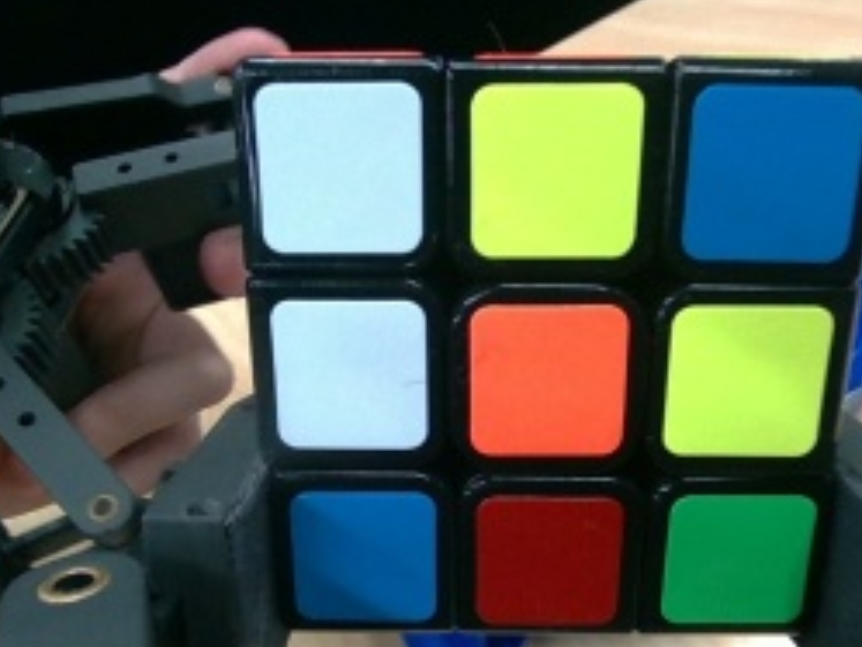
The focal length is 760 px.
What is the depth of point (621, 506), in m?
0.080
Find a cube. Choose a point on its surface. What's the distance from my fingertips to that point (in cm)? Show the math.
Where the fingertips would meet: at (524, 434), depth ≈ 11.2 cm
Cube: at (548, 347), depth ≈ 7.5 cm
Ahead = object depth - fingertip depth = 7.5 - 11.2 = -3.7 cm
Right of the fingertips ≈ -0.1 cm
Down from the fingertips ≈ -1.1 cm
Total distance = sqrt(ahead^2 + right^2 + down^2) = sqrt((-3.7)^2 + (-0.1)^2 + (-1.1)^2) = 3.9 cm
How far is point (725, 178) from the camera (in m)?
0.070
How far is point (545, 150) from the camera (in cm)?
6.9
